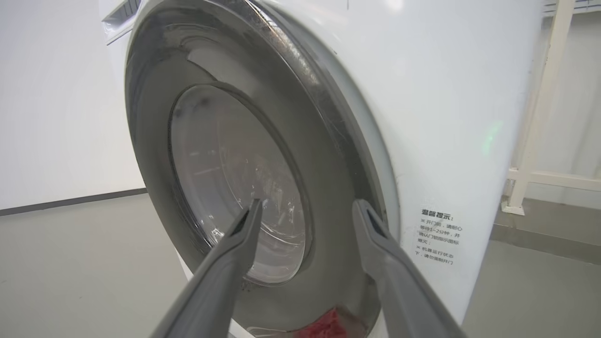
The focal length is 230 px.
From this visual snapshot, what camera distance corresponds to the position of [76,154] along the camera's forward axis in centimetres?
126.5

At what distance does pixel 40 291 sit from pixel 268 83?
1149mm

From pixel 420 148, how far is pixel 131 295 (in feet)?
3.03

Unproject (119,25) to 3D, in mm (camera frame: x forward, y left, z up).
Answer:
(377, 296, 242)

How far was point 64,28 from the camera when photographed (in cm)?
104.8

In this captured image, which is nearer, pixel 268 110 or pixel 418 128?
pixel 418 128

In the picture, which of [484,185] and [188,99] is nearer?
[484,185]

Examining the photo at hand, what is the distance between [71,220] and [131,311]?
3.013 ft

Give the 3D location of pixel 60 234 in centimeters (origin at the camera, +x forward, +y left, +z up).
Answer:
(108.8, 115.1, -32.2)

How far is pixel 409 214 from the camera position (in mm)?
184

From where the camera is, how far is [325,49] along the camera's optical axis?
0.18m

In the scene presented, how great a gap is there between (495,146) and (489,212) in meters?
0.05

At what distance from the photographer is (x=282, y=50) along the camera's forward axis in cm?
16.0

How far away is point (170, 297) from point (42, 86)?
49.60 inches

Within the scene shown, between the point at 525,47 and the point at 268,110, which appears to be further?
the point at 268,110

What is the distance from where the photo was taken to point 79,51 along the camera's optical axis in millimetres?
1099

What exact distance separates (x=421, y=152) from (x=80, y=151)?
170.5 cm

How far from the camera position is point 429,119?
15.4 cm

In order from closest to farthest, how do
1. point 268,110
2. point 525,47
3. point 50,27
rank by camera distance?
point 525,47 < point 268,110 < point 50,27

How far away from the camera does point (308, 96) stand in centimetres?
15.1

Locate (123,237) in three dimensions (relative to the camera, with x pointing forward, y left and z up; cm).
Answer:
(101.4, 76.6, -30.8)

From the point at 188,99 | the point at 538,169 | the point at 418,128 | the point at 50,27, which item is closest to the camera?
the point at 418,128

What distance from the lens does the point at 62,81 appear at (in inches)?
44.14
